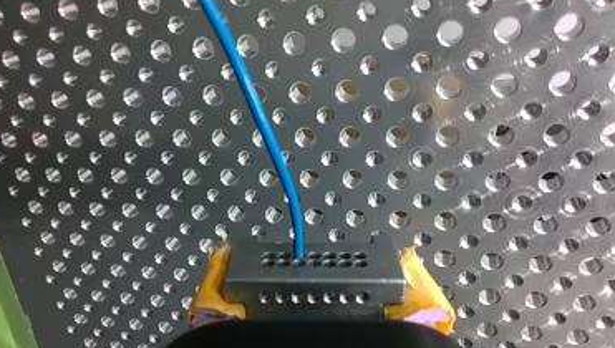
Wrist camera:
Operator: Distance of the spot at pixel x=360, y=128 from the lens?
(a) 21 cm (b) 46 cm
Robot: (a) 21 cm
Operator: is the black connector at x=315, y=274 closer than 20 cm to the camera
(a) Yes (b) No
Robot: (a) Yes
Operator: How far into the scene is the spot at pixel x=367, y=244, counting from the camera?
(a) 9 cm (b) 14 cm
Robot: (b) 14 cm
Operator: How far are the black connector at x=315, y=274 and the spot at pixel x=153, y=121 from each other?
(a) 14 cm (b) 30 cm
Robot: (a) 14 cm
